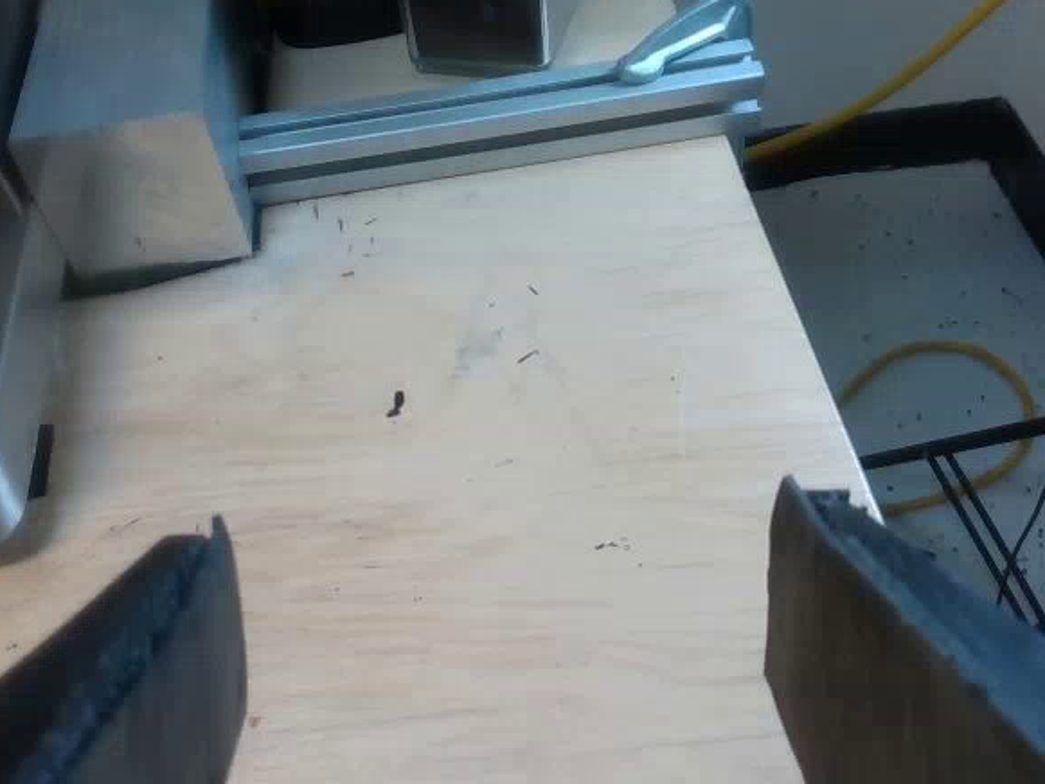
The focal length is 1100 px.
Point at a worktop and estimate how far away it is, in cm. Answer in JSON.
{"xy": [488, 389], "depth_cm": 43.6}
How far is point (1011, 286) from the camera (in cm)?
147.0
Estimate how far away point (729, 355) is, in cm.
43.3
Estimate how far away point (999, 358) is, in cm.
139.5
